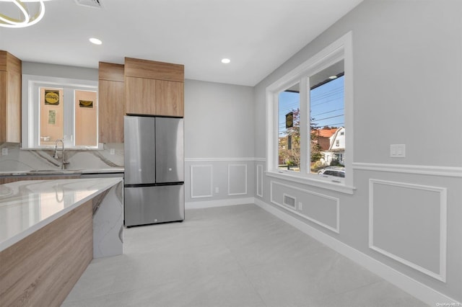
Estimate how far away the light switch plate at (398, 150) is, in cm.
172.9
